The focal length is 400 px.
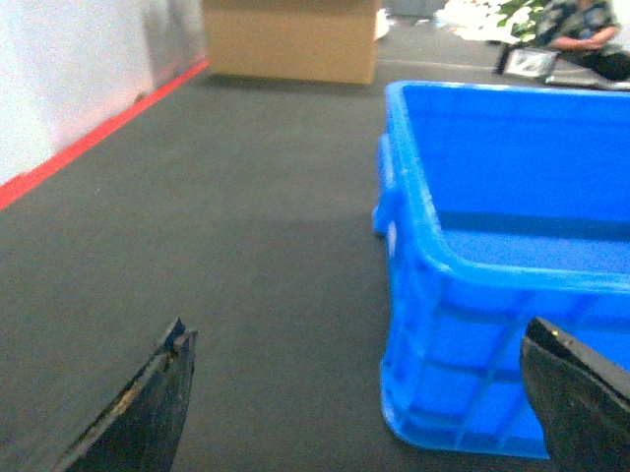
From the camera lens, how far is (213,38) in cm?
106.3

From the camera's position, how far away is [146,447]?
0.079 metres

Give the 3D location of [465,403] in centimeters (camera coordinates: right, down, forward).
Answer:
(8.9, 10.1, 25.2)

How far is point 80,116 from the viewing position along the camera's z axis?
0.748 metres

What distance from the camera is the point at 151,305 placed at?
392mm

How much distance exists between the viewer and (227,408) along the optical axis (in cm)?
30.7

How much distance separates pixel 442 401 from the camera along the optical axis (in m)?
0.256

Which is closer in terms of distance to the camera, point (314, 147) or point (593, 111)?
point (593, 111)

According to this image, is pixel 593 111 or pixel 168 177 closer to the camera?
pixel 593 111

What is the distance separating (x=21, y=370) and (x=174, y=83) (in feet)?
3.123

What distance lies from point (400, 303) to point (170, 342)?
8.35 inches

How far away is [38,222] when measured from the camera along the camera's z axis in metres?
0.499

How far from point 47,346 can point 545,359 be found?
15.58 inches

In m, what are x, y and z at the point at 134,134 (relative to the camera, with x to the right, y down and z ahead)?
(-0.362, -0.212, 0.753)

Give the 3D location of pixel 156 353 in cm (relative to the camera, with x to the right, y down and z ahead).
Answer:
(-3.6, 2.3, 8.4)

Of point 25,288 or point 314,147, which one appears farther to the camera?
point 314,147

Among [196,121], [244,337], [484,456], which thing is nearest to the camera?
[484,456]

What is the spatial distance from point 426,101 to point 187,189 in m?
0.353

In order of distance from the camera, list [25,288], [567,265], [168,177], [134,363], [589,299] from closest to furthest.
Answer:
[134,363]
[589,299]
[25,288]
[567,265]
[168,177]

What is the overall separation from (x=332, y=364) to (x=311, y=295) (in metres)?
0.085

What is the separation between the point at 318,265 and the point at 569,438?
36.7cm

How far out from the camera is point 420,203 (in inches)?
9.23

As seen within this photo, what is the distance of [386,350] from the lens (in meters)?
0.355
